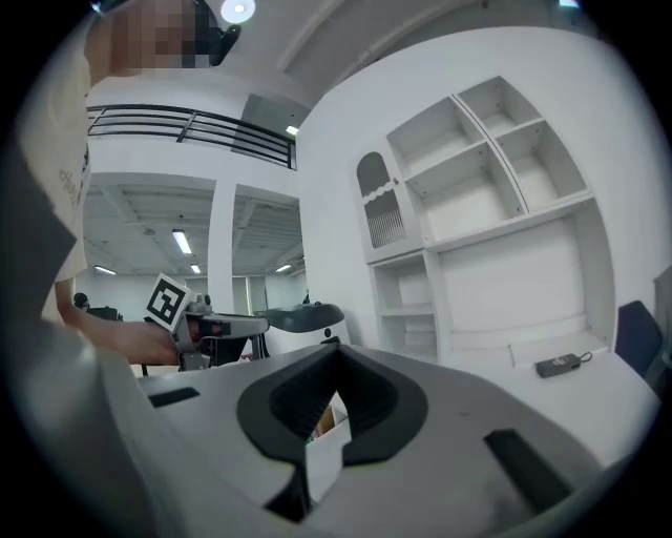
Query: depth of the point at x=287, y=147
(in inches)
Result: Looks like 86.5 inches.
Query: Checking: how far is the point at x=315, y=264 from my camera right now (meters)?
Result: That's 1.625 meters.
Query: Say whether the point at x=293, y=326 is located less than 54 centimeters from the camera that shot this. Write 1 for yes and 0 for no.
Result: 0
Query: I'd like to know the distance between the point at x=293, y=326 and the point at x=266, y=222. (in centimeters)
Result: Roughly 252.9 centimeters.
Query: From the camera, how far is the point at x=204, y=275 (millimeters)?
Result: Its depth is about 5135 millimeters.
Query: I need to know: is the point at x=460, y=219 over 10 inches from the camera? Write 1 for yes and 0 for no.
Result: 1
